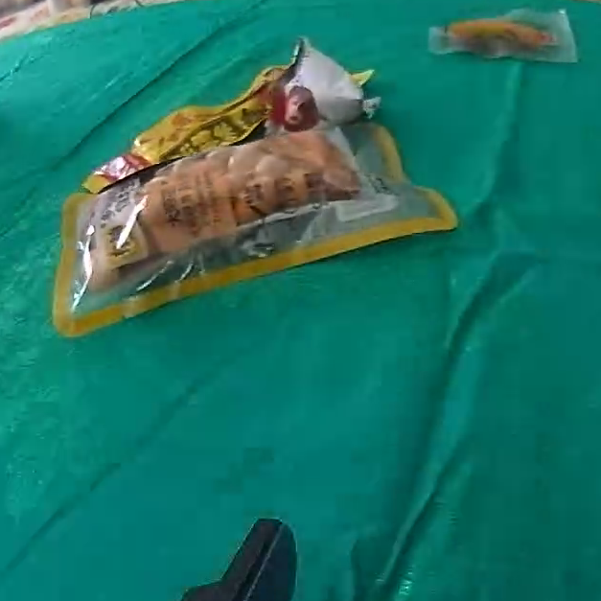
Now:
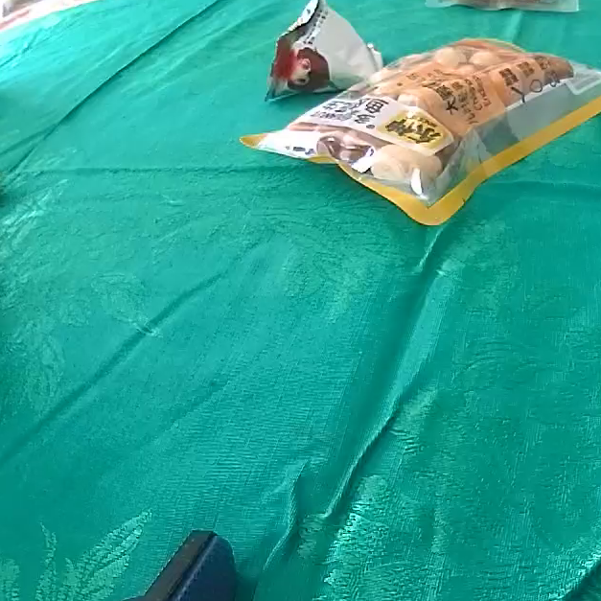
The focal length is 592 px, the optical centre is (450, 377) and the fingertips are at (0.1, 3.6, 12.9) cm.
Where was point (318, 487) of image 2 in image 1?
[373, 555]
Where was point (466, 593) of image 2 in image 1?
out of view
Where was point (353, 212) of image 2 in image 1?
[376, 282]
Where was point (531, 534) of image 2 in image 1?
[562, 595]
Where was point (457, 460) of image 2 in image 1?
[494, 530]
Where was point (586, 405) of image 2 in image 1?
out of view
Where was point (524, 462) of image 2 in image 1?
[552, 531]
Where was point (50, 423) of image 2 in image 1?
[94, 489]
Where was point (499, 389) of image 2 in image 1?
[526, 464]
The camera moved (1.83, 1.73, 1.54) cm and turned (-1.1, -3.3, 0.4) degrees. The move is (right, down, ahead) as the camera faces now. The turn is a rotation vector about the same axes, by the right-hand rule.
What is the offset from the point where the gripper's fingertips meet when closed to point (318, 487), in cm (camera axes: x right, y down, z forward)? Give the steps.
In image 1: (373, 555)
Lens distortion: small
With the camera's turn undone = (373, 555) rotated by (1.1, 3.3, -0.4) degrees = (409, 542)
Shift in x = 409 - 318 = 91 px
Pixels from centre = 409 - 450 = -41 px
Depth = (focal length * move right - pixels from centre * move ahead) / shift = (592 * 1.83 - (-41) * 1.54) / 91 = (1083.36 - (-63.14)) / 91 = 1146.5 / 91 = 12.6 cm
Right of the camera = (x - centre x) * depth / focal length = (318 - 450) * 12.6 / 592 = -2.8 cm
Down from the camera = (y - centre y) * depth / focal length = (487 - 377) * 12.6 / 592 = 2.3 cm
From the fingertips = (right, down, depth) - fingertips = (-2.8, 2.3, 12.6) - (0.1, 3.6, 12.9) = (-2.9, -1.3, -0.3) cm
Would closing now pinch that exact spot? maybe
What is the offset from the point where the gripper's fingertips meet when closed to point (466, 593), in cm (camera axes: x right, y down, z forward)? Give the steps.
In image 1: out of view, so can't triangulate
Depth: about 11.2 cm
Right of the camera: about 0.3 cm
Down from the camera: about 4.3 cm
From the fingertips = (right, down, depth) - fingertips = (0.3, 4.3, 11.2) - (0.1, 3.6, 12.9) = (0.2, 0.7, -1.7) cm
Would closing now pinch that exact spot? yes
